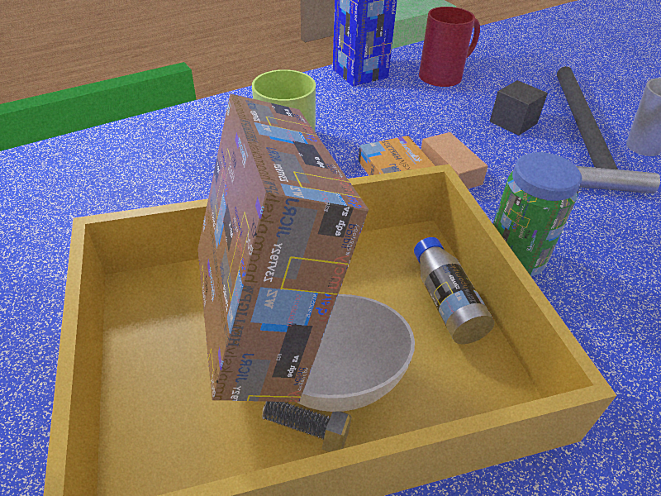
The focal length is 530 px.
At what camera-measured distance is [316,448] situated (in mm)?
433

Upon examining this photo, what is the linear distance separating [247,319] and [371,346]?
0.179 meters

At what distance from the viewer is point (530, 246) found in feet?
1.775

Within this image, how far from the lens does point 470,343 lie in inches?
20.15

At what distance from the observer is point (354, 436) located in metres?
0.441

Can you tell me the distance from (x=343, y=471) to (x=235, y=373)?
99 millimetres

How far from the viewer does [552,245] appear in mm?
547

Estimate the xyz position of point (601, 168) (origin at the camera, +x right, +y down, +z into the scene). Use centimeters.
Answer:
(35.4, -10.4, 69.0)

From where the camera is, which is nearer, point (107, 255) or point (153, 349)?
point (153, 349)

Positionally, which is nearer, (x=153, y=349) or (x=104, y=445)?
(x=104, y=445)

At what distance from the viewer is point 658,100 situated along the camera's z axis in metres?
0.699

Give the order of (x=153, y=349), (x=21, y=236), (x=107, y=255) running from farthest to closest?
(x=21, y=236)
(x=107, y=255)
(x=153, y=349)

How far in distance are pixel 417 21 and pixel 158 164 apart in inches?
77.35

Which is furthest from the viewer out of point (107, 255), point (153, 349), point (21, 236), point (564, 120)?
point (564, 120)

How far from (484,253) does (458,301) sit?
0.066m

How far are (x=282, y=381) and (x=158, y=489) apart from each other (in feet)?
0.462

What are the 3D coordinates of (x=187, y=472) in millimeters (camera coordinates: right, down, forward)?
(-113, 176, 416)

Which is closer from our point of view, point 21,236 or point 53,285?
point 53,285

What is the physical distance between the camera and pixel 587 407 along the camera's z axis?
0.396 metres

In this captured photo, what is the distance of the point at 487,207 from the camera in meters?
0.665

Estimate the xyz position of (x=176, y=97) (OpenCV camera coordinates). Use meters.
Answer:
(-0.587, -0.571, 2.018)

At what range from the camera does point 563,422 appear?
40.3 cm

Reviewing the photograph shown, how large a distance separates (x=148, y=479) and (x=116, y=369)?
0.367 feet
